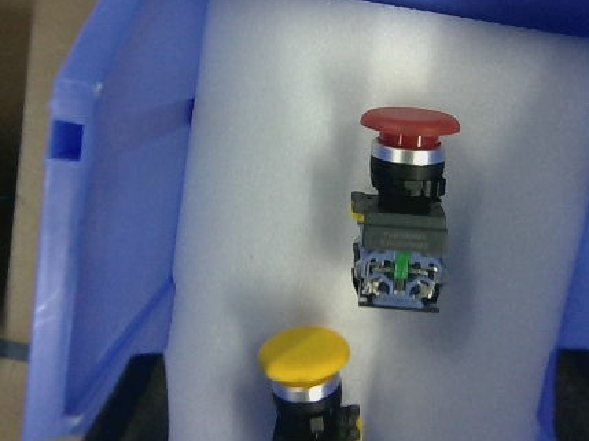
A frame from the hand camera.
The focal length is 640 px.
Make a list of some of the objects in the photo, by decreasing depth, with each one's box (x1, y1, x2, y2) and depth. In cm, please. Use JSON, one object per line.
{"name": "yellow push button", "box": [258, 327, 350, 387], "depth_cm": 25.9}
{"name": "red push button", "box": [360, 107, 460, 150], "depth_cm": 24.0}

